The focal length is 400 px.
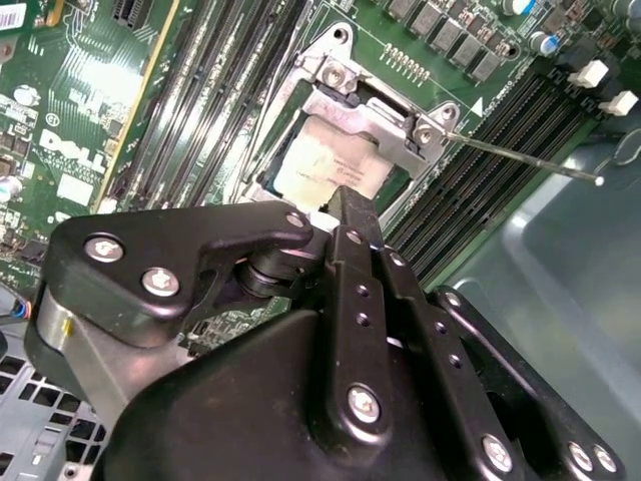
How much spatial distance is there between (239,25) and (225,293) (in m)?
0.099

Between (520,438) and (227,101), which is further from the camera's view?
(227,101)

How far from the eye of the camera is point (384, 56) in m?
0.154

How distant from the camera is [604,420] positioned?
12.8 cm

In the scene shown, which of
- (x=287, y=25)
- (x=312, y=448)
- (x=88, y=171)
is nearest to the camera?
(x=312, y=448)

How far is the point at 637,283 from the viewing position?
139mm

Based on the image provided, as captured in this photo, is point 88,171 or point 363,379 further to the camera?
point 88,171

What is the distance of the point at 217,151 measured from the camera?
0.168 m

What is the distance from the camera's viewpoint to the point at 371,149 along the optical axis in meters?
0.167

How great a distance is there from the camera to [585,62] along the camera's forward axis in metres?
0.144

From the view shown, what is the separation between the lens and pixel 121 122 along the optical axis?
0.529ft

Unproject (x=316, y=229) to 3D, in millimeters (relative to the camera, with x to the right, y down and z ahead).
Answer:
(-1, -2, 130)

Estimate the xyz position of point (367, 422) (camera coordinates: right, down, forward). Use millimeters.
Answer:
(8, 29, 62)

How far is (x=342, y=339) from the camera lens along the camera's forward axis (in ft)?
0.251

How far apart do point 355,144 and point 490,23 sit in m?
0.068

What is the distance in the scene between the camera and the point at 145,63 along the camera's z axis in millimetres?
150

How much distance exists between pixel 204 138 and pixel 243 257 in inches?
3.01

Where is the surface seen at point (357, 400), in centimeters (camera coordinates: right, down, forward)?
(0.6, 2.7, 6.5)

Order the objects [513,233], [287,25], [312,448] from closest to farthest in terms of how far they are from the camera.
[312,448] → [287,25] → [513,233]

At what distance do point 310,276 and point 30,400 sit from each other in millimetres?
214

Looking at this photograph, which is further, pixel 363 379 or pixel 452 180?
pixel 452 180

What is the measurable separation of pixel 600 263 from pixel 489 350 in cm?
8.1

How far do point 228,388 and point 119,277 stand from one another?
2.7 cm
